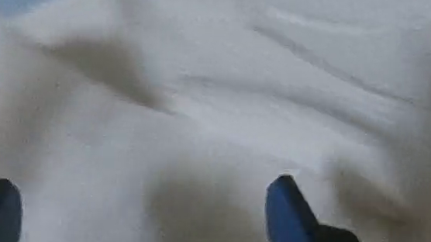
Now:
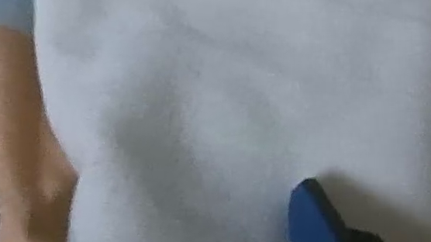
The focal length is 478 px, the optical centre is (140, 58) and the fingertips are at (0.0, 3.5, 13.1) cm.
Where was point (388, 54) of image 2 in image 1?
[270, 110]
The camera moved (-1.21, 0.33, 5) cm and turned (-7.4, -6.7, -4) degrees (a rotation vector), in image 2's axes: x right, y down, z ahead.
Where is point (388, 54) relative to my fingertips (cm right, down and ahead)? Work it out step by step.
Same point in image 1: (270, 110)
Lens distortion: too large to triangulate
Depth ≈ 13.7 cm
Right of the camera ≈ 7.9 cm
Down from the camera ≈ -0.1 cm
From the fingertips = (right, down, depth) - fingertips = (7.9, -0.1, 13.7) - (0.0, 3.5, 13.1) = (7.9, -3.6, 0.6) cm
Would closing now pinch that exact spot? no
